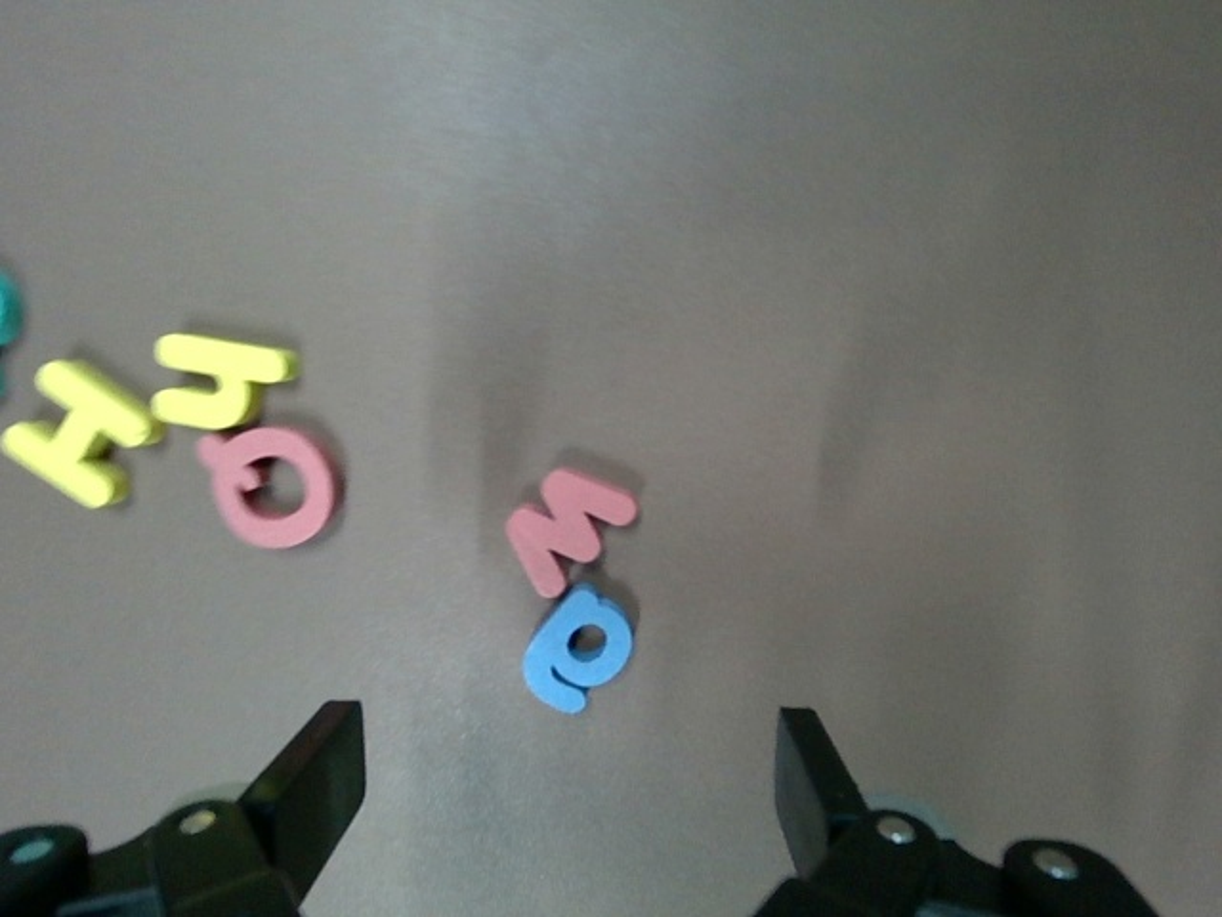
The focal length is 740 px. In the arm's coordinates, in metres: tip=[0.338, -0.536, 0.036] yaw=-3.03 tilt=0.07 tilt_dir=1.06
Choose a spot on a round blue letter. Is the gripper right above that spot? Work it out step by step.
Round blue letter: pixel (579, 648)
Going straight down, the gripper lands at: (584, 676)
Offset right in the image ≈ -0.001 m
Offset up in the image ≈ 0.006 m
Image right, in the arm's axes = (cos(yaw), sin(yaw)) = (cos(-3.03), sin(-3.03)) = (-0.994, -0.111)
Image up, in the arm's axes = (-sin(yaw), cos(yaw)) = (0.111, -0.994)
Move = offset right * image right + offset up * image up = -0.001 * (-0.994, -0.111) + 0.006 * (0.111, -0.994) = (0.002, -0.006) m
New position = tip + move = (0.338, -0.536) + (0.002, -0.006) = (0.340, -0.542) m
Length of the move = sqrt(0.002^2 + (-0.006)^2) = 0.006 m
Lined up (within 0.02 m)? 0.006 < 0.02, so yes
